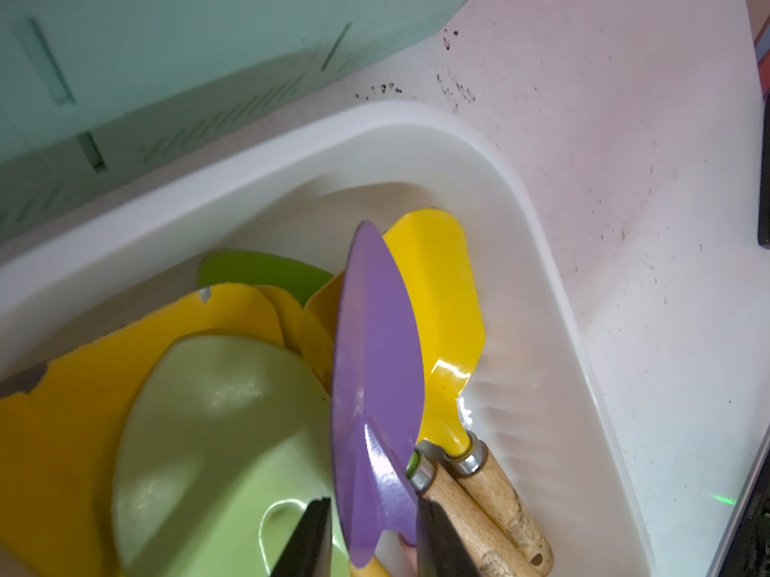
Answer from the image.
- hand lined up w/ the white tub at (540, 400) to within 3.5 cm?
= no
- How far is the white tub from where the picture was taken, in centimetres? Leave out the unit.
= 15.6
